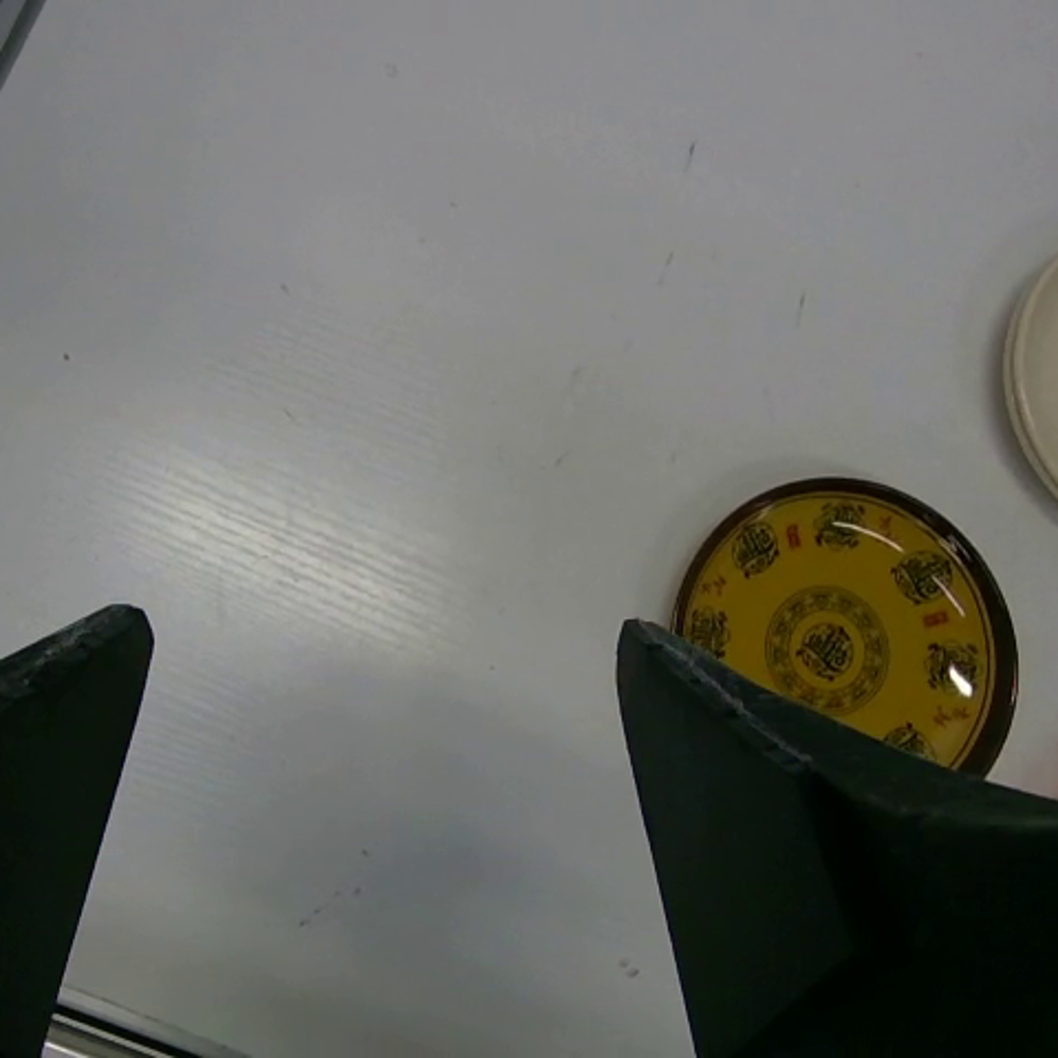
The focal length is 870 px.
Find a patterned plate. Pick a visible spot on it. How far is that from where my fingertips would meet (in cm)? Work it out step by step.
Where the fingertips would meet: pixel (376, 634), depth: about 14.9 cm
Patterned plate: pixel (836, 589), depth: about 36.8 cm
Ahead = object depth - fingertip depth = 36.8 - 14.9 = 21.9 cm
Right of the fingertips: about 18.7 cm
Down from the fingertips: about 0.6 cm
Total distance = sqrt(ahead^2 + right^2 + down^2) = sqrt(21.9^2 + 18.7^2 + 0.6^2) = 28.8 cm
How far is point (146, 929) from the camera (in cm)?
33.6
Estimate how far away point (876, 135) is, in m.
0.402
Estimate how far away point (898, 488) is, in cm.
37.9
